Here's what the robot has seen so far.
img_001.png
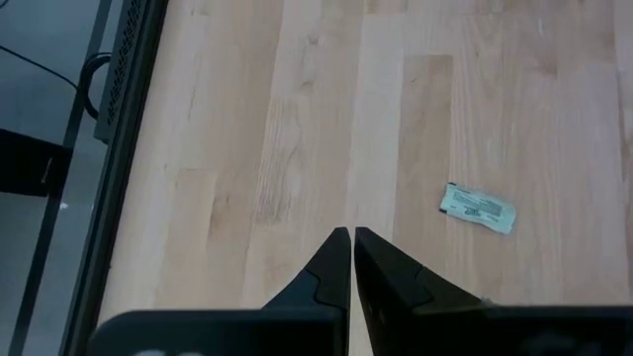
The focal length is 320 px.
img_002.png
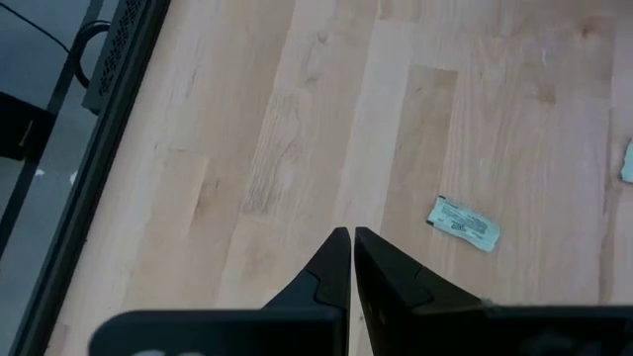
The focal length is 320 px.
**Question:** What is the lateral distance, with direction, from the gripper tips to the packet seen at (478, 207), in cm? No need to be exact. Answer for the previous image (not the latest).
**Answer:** right 13

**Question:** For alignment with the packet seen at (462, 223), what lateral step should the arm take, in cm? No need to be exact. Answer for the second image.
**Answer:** right 12

